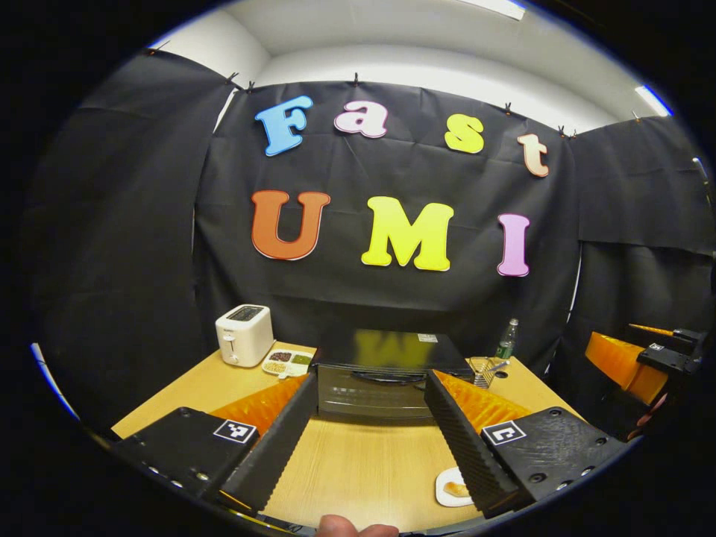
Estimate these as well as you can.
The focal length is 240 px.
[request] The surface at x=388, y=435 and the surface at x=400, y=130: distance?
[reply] 109 centimetres.
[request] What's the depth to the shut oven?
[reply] 37 centimetres.
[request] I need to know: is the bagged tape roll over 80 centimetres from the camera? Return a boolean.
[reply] Not in view.
